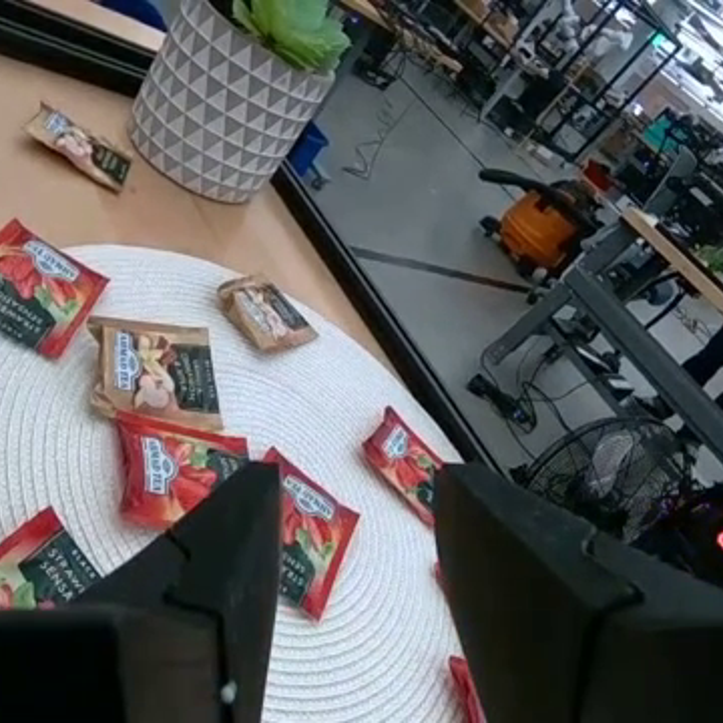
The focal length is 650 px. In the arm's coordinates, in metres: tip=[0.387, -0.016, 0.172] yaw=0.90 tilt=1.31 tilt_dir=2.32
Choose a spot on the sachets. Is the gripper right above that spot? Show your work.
Sachets: pixel (167, 466)
Spot straight below the gripper: below the picture
Gap right in the picture ~ 0.013 m
Gap up in the picture ~ 0.141 m
Picture right, in the arm's axes = (cos(yaw), sin(yaw)) = (cos(0.90), sin(0.90)) = (0.622, 0.783)
Picture up, in the arm's axes = (-sin(yaw), cos(yaw)) = (-0.783, 0.622)
Move = gap right * picture right + gap up * picture up = 0.013 * (0.622, 0.783) + 0.141 * (-0.783, 0.622) = (-0.102, 0.098) m
New position = tip + move = (0.387, -0.016) + (-0.102, 0.098) = (0.285, 0.082) m
Length of the move = sqrt((-0.102)**2 + 0.098**2) = 0.141 m
Lined up (within 0.02 m)? 0.141 >= 0.02, so no
